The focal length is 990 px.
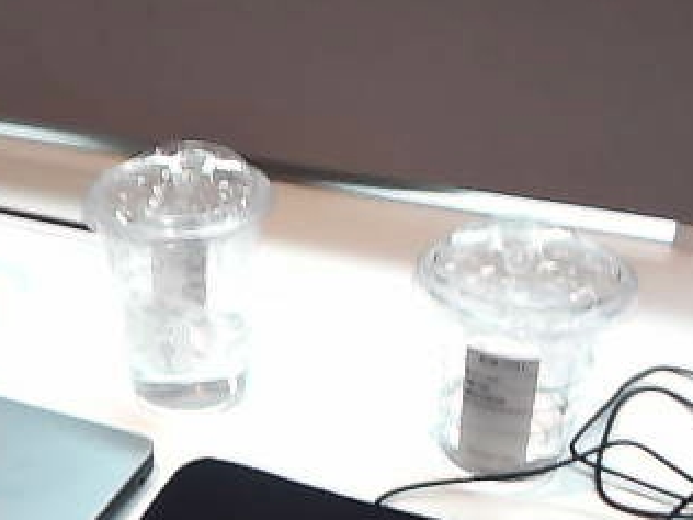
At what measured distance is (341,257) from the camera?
0.71 meters

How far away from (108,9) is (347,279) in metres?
0.30

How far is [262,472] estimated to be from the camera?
48.6 cm

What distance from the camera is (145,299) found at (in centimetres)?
49.3

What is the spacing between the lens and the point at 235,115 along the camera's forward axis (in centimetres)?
80.4

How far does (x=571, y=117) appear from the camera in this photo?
71.3cm

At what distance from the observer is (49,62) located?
0.84 meters

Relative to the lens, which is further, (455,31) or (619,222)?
(619,222)

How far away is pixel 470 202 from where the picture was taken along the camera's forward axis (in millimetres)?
786

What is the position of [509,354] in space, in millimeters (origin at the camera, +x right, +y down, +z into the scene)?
(71, 42, 446)

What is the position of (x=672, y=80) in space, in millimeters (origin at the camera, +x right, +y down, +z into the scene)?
(203, -112, 677)

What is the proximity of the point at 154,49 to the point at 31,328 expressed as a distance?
0.932ft

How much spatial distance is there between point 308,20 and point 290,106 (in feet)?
0.23

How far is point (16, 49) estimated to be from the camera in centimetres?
84.3

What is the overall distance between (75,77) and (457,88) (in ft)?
1.06

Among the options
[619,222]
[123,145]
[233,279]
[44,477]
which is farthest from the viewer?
[123,145]

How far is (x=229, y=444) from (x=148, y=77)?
39.9 centimetres

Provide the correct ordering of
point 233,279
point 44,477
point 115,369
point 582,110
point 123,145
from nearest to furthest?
point 44,477, point 233,279, point 115,369, point 582,110, point 123,145

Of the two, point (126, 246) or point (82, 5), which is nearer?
point (126, 246)

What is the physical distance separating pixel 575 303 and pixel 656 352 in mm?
187

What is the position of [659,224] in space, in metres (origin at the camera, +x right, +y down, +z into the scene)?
(0.219, -0.023, 0.746)

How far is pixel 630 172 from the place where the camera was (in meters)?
0.72

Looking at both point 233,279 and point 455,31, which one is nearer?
point 233,279
